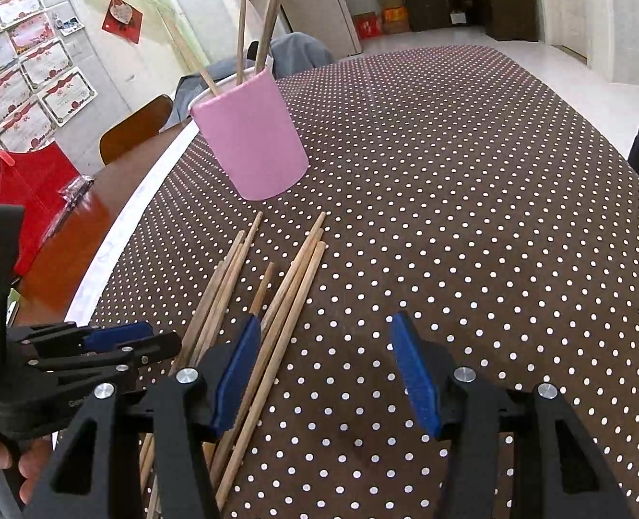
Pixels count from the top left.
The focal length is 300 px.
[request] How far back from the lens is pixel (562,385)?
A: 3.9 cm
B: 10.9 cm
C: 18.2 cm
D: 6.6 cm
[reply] B: 10.9 cm
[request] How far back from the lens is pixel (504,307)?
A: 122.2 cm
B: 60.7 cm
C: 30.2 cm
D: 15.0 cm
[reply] D: 15.0 cm
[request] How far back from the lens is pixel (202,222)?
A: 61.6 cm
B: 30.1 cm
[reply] B: 30.1 cm
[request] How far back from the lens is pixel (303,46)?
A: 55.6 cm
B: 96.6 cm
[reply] A: 55.6 cm
